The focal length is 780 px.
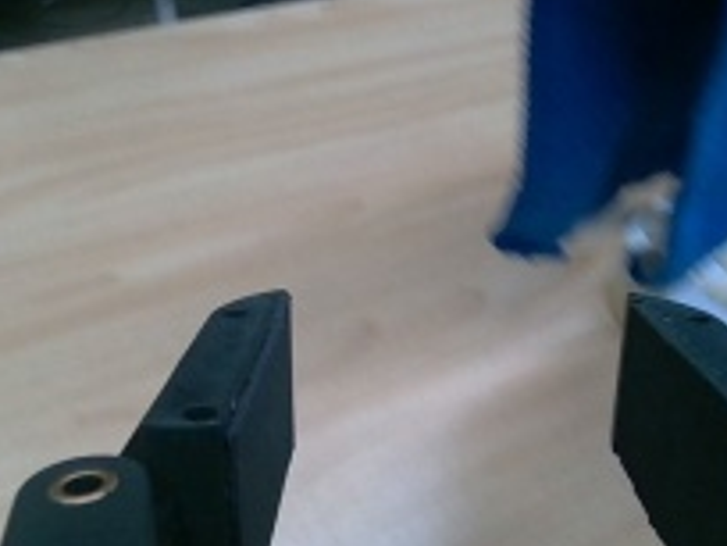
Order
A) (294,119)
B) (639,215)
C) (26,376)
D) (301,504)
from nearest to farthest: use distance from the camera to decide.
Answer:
(301,504) < (26,376) < (639,215) < (294,119)

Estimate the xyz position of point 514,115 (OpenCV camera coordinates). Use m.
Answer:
(0.071, -0.073, 0.364)

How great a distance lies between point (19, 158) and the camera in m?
0.328

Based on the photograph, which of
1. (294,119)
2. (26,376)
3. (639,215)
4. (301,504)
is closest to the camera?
(301,504)

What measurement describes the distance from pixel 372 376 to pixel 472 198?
0.102m

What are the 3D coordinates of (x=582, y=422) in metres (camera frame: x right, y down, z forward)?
(0.068, 0.047, 0.238)

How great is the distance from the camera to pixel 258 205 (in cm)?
31.1

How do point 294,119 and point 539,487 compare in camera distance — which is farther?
point 294,119

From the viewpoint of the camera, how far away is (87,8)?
69.96 inches

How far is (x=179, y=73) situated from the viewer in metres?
0.380

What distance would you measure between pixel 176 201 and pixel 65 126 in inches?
2.98

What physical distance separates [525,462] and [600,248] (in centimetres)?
10.5

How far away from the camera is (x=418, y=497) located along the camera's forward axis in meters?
0.218

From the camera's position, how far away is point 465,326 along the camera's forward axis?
0.874 feet

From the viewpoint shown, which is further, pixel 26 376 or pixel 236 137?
pixel 236 137

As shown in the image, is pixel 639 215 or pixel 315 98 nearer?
pixel 639 215

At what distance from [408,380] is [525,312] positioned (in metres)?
0.053

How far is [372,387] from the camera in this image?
0.809 feet

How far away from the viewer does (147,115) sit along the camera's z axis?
0.354m

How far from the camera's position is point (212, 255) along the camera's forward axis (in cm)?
28.9

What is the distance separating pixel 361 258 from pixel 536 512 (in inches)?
4.53

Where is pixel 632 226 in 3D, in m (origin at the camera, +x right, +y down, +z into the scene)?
(0.104, -0.018, 0.297)

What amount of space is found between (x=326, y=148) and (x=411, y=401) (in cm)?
14.0
